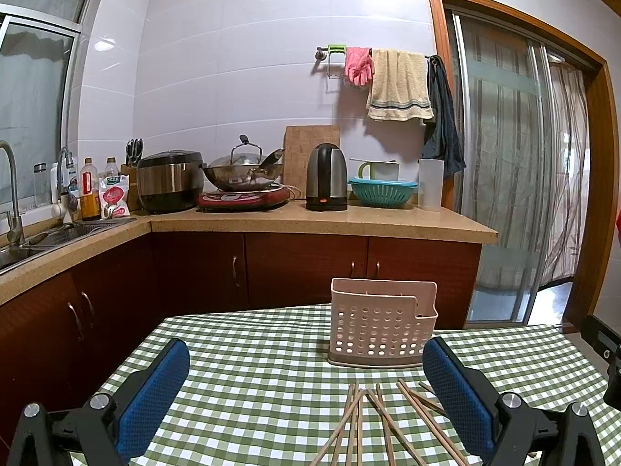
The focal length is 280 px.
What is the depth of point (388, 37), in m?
1.024
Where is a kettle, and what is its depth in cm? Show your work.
Position in the image: (326, 177)
Edge pixels: (306, 177), (347, 177)
Size in the image = 347 - 306 = 41 px
Physical size ≈ 14.2 cm
Distance from the camera = focal length · physical size / size in the image = 280 · 14.2 / 41 = 97.0 cm
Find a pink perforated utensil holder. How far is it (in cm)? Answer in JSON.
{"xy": [381, 324], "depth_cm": 44.2}
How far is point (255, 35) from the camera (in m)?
1.096
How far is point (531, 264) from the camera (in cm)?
140.2
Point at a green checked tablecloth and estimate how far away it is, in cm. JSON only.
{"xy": [238, 379], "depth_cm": 44.0}
